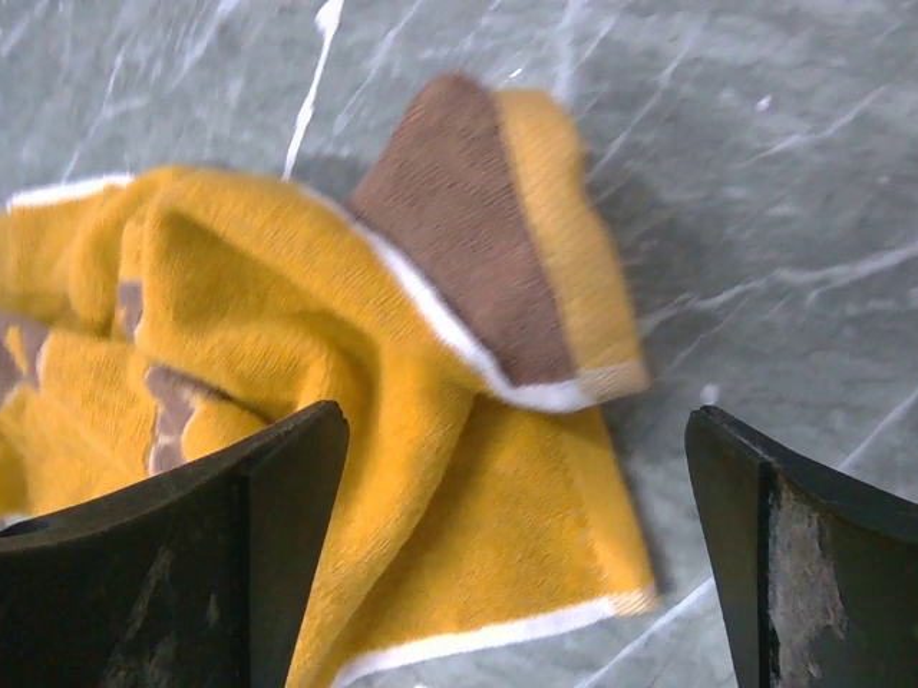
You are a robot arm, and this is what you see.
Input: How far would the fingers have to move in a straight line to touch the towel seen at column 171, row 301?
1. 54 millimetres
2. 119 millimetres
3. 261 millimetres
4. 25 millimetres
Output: 2
